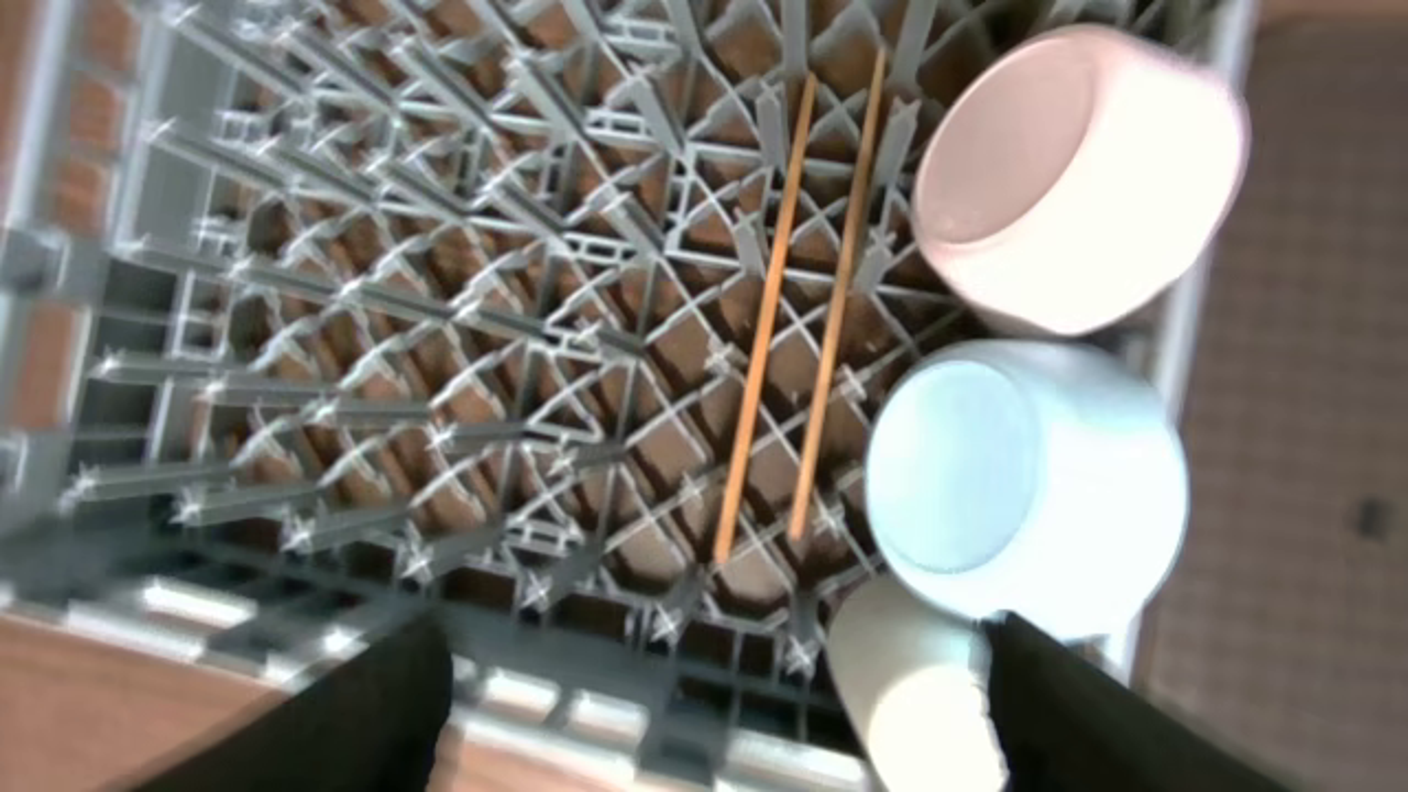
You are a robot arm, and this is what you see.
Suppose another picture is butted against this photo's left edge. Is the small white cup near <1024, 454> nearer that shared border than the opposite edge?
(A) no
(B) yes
A
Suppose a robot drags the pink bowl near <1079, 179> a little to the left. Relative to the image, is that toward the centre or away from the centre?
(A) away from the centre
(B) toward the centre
B
